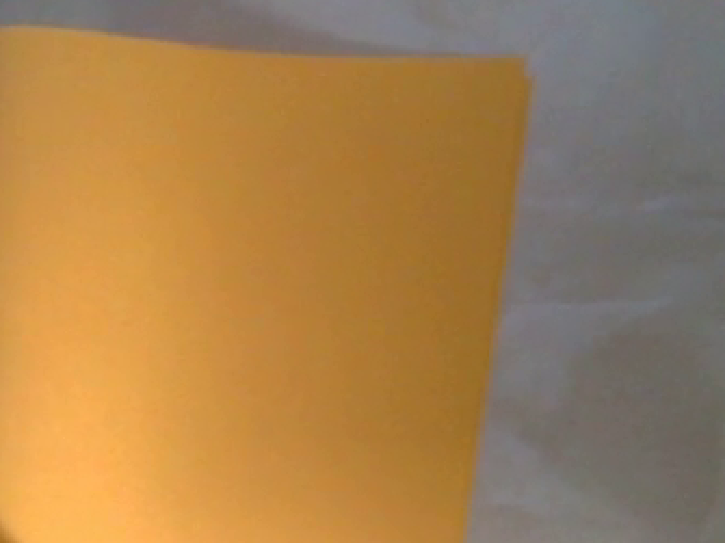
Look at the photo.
Q: What's the depth of the surface at x=555, y=522 in this frame in mm? A rough figure will do. Spell it out.
A: One hundred fourteen millimetres
Q: When you look at this photo, can you tell me which of the two, the surface at x=648, y=245 or the surface at x=22, y=165, is positioned farther away from the camera that took it?
A: The surface at x=22, y=165
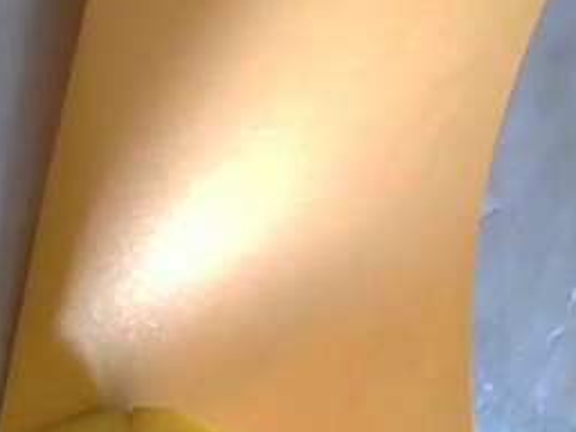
Q: What's the depth of the surface at x=345, y=268 in this frame in mm? A rough figure will do. Spell it out.
A: One hundred twenty-five millimetres
Q: When you look at this photo, can you tell me which of the two, the surface at x=124, y=77 or the surface at x=370, y=235, is positioned farther away from the camera that took it?
A: The surface at x=370, y=235
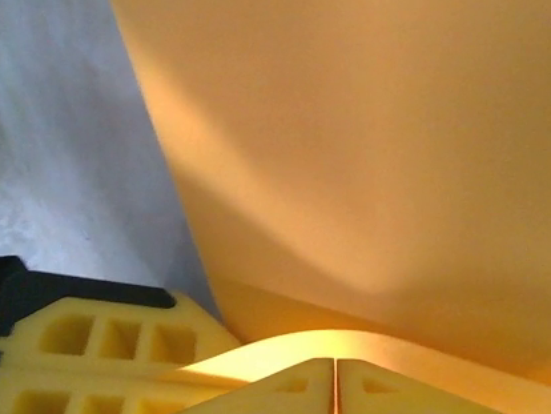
Q: What's the depth of the surface at x=304, y=99 in this frame in mm? A rough figure will do. Spell it out.
A: Ninety-eight millimetres
Q: When you look at this photo, can you tell me which of the two, the surface at x=115, y=377 or the surface at x=164, y=201, is positioned farther away from the camera that took it?
A: The surface at x=164, y=201
